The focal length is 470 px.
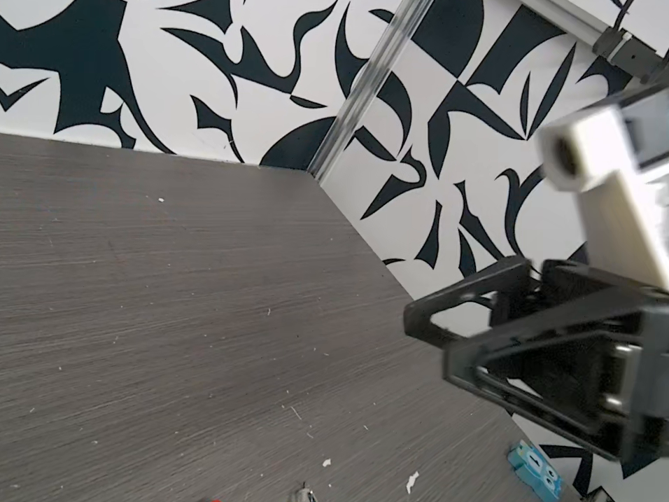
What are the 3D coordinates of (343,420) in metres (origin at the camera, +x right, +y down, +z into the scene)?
(0.009, 0.181, 0.531)

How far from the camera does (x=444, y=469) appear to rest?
1.860 ft

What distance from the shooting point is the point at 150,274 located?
52.3 cm

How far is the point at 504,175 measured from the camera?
808mm

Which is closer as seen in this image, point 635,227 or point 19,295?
point 635,227

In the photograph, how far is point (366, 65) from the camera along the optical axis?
939 mm

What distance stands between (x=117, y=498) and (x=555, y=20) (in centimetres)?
79.6

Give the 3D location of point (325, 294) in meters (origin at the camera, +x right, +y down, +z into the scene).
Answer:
(-0.016, 0.061, 0.699)

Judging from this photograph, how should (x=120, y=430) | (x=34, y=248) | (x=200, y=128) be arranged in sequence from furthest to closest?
(x=200, y=128), (x=34, y=248), (x=120, y=430)

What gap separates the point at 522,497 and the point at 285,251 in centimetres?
44.4

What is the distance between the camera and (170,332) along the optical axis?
47.8 centimetres

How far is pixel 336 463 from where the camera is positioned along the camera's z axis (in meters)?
0.478

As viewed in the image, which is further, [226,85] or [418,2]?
[418,2]

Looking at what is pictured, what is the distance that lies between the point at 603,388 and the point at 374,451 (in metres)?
0.352

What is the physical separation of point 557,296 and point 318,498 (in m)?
0.296

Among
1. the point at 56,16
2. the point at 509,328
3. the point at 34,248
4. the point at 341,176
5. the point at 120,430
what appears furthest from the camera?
the point at 341,176

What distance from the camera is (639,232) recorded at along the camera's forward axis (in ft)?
0.745

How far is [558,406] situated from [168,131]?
0.684m

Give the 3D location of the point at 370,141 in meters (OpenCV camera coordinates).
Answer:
(0.067, -0.205, 0.969)

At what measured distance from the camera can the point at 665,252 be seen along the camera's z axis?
0.736 ft

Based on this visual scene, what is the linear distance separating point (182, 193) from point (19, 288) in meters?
0.297

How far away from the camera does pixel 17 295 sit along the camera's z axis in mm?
406

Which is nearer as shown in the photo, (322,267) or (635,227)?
(635,227)
